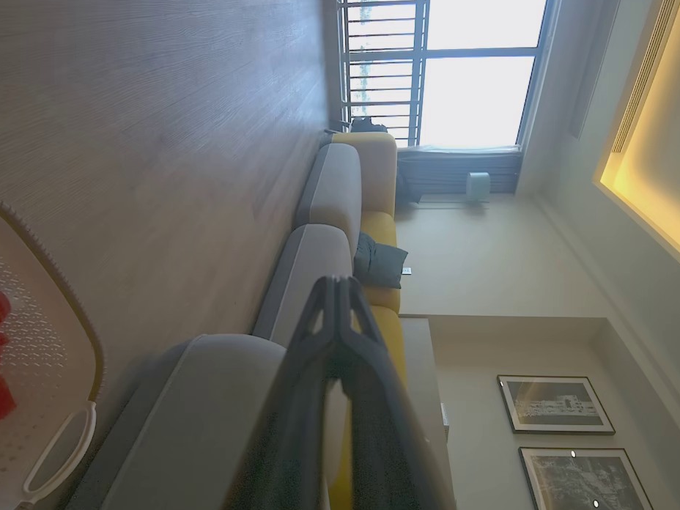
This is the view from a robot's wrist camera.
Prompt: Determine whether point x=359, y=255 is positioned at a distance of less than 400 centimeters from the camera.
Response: Yep

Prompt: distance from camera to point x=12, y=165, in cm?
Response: 47.3 centimeters

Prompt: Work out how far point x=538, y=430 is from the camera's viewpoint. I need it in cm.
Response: 201.6 centimeters

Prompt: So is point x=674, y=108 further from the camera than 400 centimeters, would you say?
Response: Nope

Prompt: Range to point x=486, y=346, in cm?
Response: 245.2 centimeters

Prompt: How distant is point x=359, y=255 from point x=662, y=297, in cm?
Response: 187.8 centimeters

